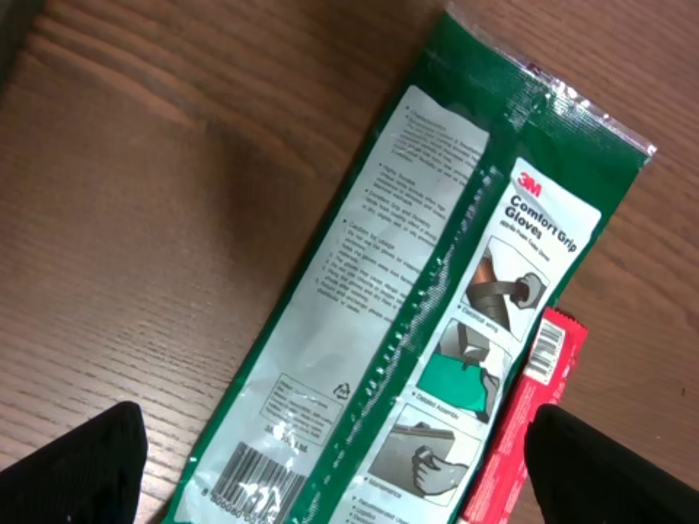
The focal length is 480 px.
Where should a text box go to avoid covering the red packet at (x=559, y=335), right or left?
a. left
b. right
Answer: a. left
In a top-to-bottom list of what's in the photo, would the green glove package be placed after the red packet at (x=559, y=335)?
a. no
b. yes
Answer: a. no
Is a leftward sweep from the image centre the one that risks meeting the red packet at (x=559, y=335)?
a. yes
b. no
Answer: b. no
